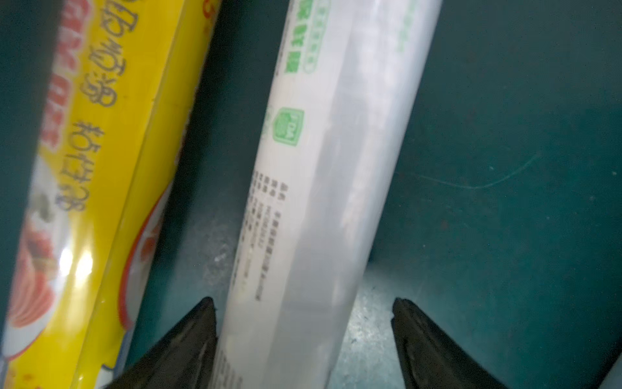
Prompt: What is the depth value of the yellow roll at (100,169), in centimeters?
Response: approx. 6.8 centimeters

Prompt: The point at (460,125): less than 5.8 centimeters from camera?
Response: nope

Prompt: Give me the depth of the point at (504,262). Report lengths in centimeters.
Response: approx. 10.9 centimeters

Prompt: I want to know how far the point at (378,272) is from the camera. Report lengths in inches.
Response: approx. 4.3 inches

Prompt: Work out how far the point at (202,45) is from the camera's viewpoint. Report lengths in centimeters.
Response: approx. 7.8 centimeters

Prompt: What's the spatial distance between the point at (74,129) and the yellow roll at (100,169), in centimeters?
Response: approx. 1.3 centimeters

